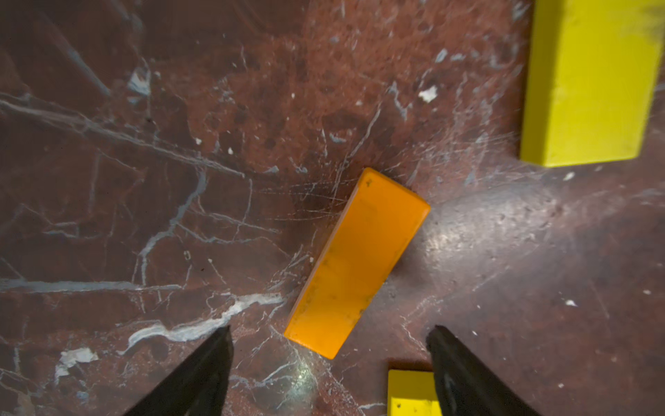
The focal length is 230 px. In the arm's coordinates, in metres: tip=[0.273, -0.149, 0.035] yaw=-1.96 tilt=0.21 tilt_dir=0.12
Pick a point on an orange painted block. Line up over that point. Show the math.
Orange painted block: at (384, 214)
Where the gripper would land: (334, 312)
Offset right in the picture ≈ 0.021 m
Offset up in the picture ≈ 0.046 m
Picture right, in the arm's axes = (cos(yaw), sin(yaw)) = (cos(-1.96), sin(-1.96)) = (-0.379, -0.925)
Picture up, in the arm's axes = (-sin(yaw), cos(yaw)) = (0.925, -0.379)
Move = offset right × picture right + offset up × picture up = 0.021 × (-0.379, -0.925) + 0.046 × (0.925, -0.379) = (0.035, -0.037) m
New position = tip + move = (0.273, -0.149) + (0.035, -0.037) = (0.308, -0.186) m
Length of the move = √(0.035² + (-0.037)²) = 0.051 m
Lined up before the move (within 0.02 m)? 0.051 ≥ 0.02, so no
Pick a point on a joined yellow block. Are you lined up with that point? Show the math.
Joined yellow block: at (596, 41)
Where the gripper would land: (334, 312)
Offset right in the picture ≈ 0.080 m
Offset up in the picture ≈ 0.100 m
Picture right, in the arm's axes = (cos(yaw), sin(yaw)) = (cos(-1.96), sin(-1.96)) = (-0.379, -0.925)
Picture up, in the arm's axes = (-sin(yaw), cos(yaw)) = (0.925, -0.379)
Move = offset right × picture right + offset up × picture up = 0.080 × (-0.379, -0.925) + 0.100 × (0.925, -0.379) = (0.062, -0.112) m
New position = tip + move = (0.273, -0.149) + (0.062, -0.112) = (0.335, -0.261) m
Length of the move = √(0.062² + (-0.112)²) = 0.128 m
Lined up (within 0.02 m)? 0.128 ≥ 0.02, so no
